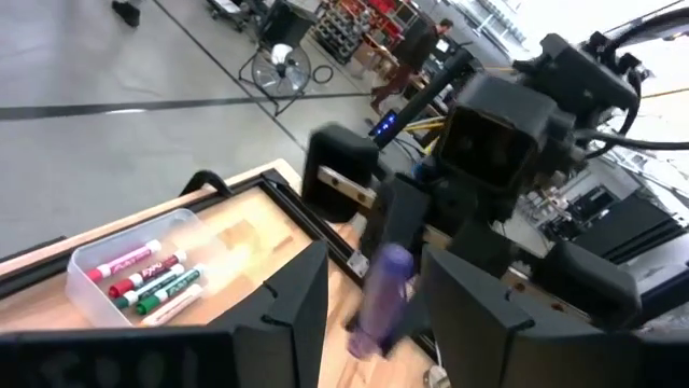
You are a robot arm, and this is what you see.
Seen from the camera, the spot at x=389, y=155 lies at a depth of 1.2 m.
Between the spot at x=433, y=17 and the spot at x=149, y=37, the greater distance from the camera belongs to the spot at x=433, y=17.
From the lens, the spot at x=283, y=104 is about 3.4 m away.
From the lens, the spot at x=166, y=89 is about 2.4 m away.
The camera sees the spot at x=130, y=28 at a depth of 2.6 m.
